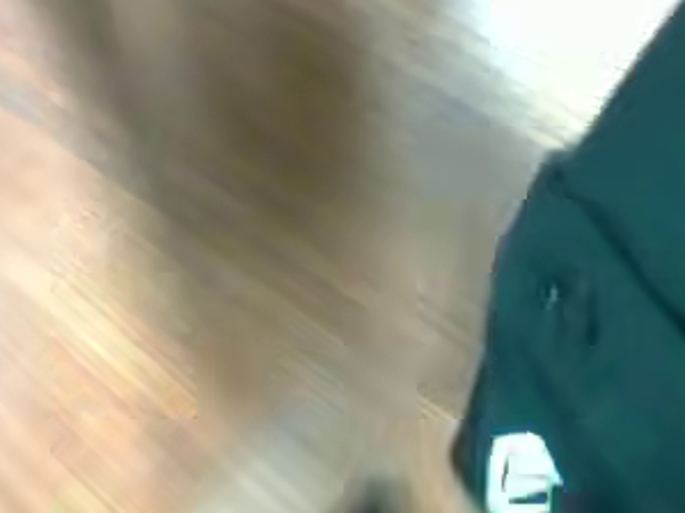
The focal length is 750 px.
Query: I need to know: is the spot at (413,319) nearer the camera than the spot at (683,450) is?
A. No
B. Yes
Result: A
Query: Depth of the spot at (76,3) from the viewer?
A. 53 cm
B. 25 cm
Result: B
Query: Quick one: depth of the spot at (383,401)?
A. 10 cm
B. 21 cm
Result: B
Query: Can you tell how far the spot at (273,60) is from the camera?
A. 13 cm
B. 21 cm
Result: B
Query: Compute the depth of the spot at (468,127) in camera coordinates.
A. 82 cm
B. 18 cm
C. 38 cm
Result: B
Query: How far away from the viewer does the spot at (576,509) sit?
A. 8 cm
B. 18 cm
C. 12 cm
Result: B
